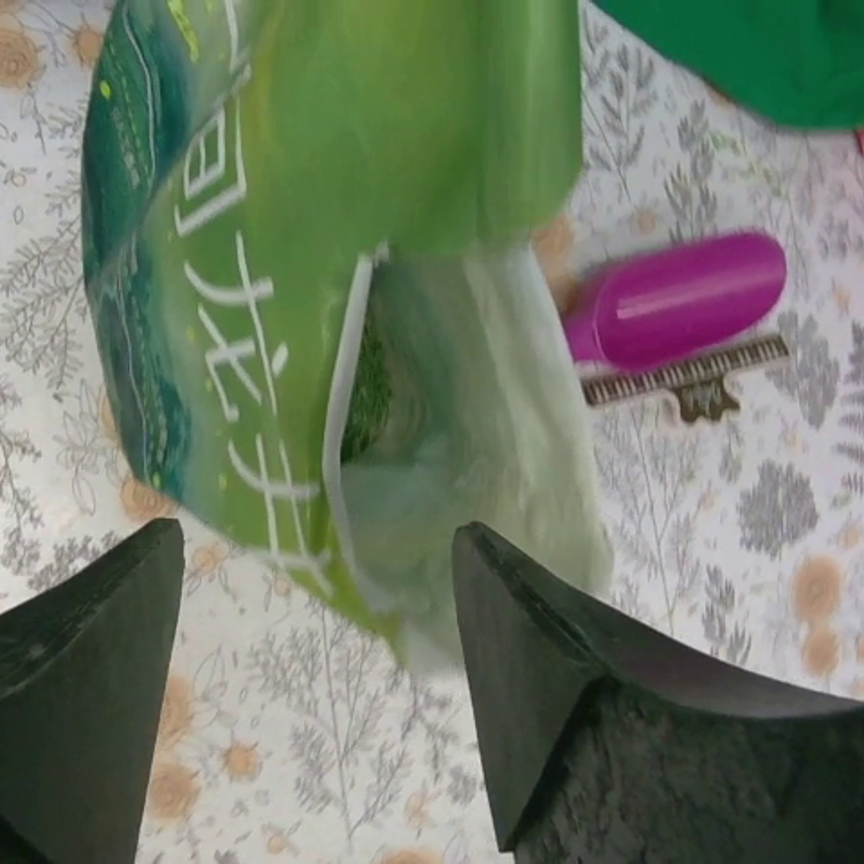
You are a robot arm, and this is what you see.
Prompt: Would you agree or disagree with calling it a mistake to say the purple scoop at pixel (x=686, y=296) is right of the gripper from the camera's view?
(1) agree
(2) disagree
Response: 2

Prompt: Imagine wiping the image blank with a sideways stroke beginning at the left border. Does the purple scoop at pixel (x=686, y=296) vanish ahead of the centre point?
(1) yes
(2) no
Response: 2

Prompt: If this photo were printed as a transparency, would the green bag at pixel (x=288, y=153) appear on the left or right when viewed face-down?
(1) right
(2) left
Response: 1

